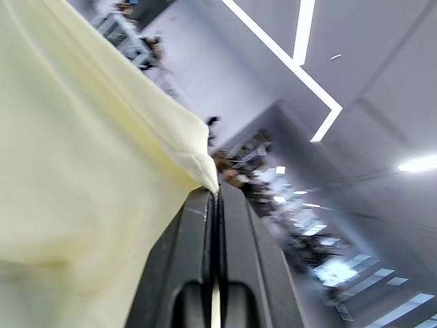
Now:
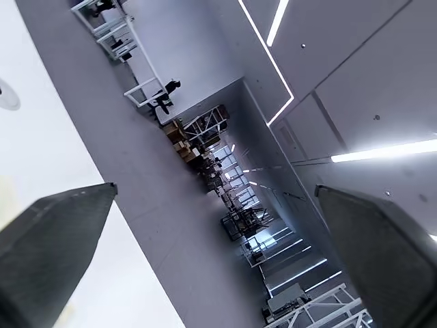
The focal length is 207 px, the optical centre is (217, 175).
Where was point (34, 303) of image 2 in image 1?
on the gripper
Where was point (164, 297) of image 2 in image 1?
out of view
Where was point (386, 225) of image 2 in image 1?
on the gripper
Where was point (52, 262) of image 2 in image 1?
on the gripper
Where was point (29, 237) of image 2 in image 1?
on the gripper
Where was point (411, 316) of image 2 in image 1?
on the gripper
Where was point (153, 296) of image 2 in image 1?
out of view
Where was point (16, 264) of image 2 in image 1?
on the gripper
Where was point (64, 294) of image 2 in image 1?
on the gripper
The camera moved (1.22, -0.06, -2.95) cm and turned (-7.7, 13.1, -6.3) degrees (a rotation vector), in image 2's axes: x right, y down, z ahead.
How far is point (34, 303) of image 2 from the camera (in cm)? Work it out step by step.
Match in image 1: it moves with the camera, so can't triangulate
Depth by eye ≈ 5.3 cm
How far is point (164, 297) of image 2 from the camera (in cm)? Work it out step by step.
Match in image 1: out of view, so can't triangulate
Depth by eye ≈ 41.5 cm
